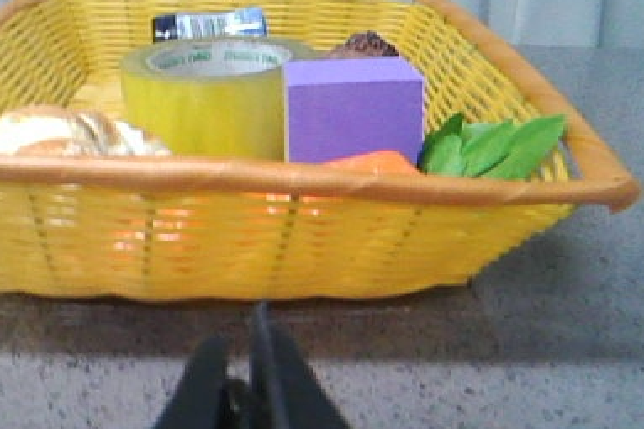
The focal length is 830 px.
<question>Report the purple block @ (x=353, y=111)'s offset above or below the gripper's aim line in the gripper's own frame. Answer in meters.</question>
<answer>down by 0.032 meters</answer>
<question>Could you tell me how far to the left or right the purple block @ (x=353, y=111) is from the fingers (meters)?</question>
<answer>right by 0.049 meters</answer>
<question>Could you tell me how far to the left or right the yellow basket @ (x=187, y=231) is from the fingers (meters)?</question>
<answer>left by 0.018 meters</answer>
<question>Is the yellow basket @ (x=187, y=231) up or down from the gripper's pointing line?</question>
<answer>down</answer>
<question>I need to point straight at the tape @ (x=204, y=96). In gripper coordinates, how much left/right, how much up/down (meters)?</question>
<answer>left by 0.018 meters, down by 0.039 meters</answer>
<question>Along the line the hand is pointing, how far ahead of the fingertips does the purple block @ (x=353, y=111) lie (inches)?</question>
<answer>9.8 inches</answer>
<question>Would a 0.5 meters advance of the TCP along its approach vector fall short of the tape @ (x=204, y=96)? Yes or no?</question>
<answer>no</answer>
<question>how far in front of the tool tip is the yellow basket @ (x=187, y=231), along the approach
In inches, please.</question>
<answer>5.8 inches</answer>
